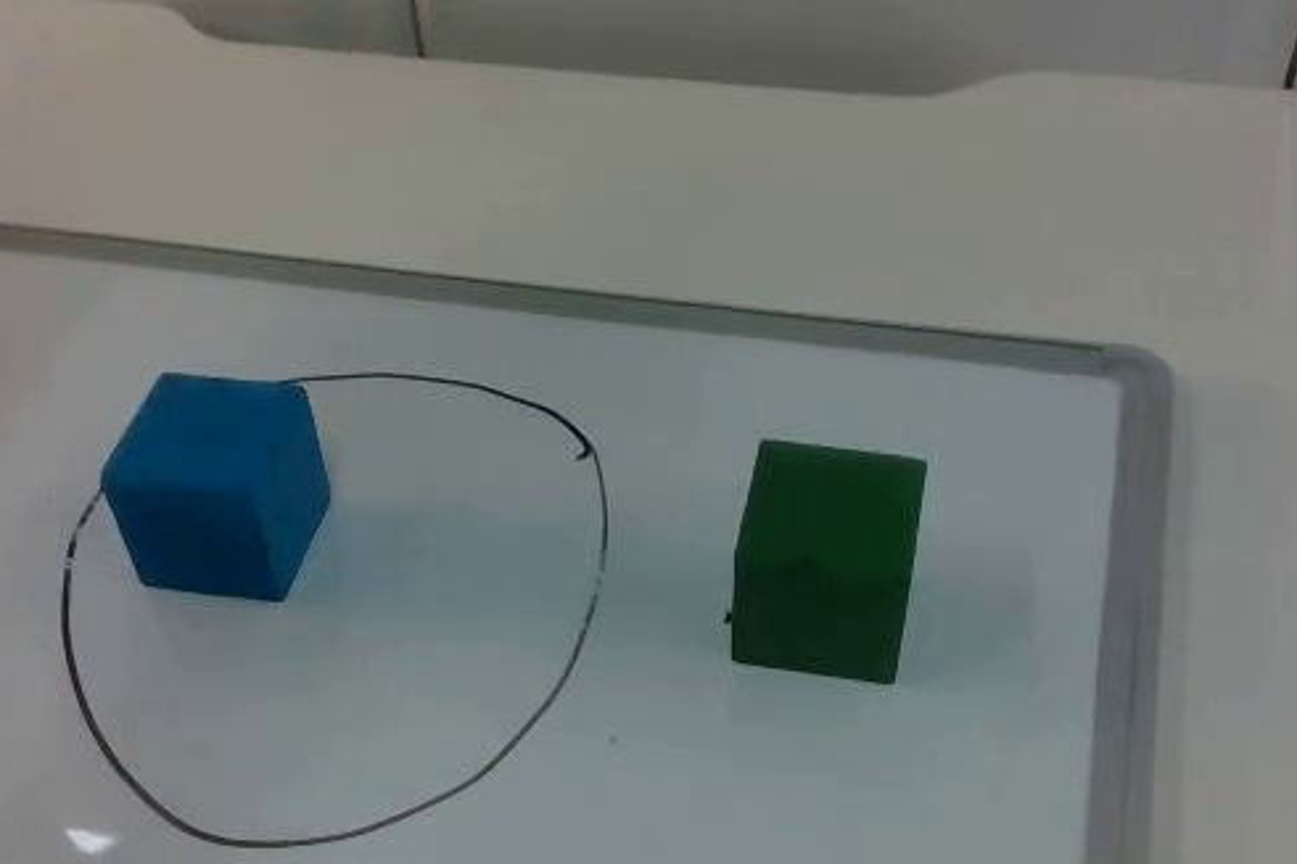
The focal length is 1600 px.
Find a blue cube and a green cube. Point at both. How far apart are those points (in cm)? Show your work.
Blue cube: at (215, 482), depth ≈ 47.4 cm
Green cube: at (825, 553), depth ≈ 44.5 cm
Gap across the image ≈ 17.7 cm
Depth gap = 47.4 - 44.5 = 2.9 cm
Total distance = sqrt(gap across the image^2 + depth gap^2) = sqrt(17.7^2 + 2.9^2) = 17.9 cm
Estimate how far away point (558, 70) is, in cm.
72.4
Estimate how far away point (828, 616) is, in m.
0.460
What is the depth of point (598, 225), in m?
0.643
